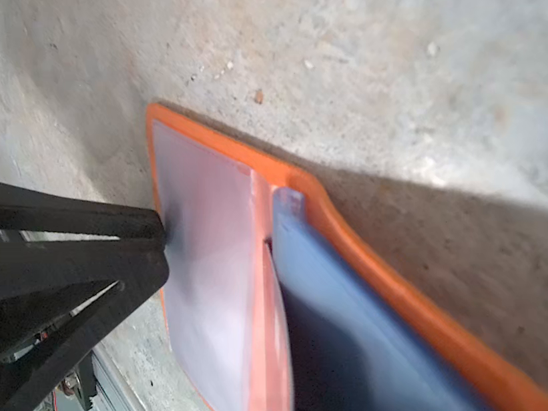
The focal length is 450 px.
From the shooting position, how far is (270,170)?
0.361 ft

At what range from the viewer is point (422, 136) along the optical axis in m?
0.079

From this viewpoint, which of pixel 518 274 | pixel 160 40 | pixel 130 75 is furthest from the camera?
pixel 130 75

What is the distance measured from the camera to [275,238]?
0.107m

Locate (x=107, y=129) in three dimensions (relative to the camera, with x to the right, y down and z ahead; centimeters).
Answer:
(-7.0, -3.0, 18.8)

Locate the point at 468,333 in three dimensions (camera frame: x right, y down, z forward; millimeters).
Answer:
(35, 22, 82)

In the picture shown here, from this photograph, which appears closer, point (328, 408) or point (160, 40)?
point (328, 408)

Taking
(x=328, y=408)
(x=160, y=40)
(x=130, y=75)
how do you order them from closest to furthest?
1. (x=328, y=408)
2. (x=160, y=40)
3. (x=130, y=75)

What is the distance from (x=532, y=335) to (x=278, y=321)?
0.054 m

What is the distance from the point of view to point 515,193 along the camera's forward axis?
0.070 m

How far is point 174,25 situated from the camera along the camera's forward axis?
127 millimetres

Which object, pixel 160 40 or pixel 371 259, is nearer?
pixel 371 259

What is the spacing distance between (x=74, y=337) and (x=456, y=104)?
12.8 centimetres

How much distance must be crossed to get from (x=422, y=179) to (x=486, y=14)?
0.092 ft

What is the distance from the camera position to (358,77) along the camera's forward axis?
0.085 metres

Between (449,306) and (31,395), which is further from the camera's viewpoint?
(31,395)

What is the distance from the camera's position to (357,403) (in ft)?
0.308

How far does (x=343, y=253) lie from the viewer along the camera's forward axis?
3.78 inches

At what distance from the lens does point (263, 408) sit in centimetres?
14.0

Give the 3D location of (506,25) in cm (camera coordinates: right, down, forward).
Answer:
(3.3, -2.4, 6.3)

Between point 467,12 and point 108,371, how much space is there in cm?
30.5

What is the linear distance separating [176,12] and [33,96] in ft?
0.570
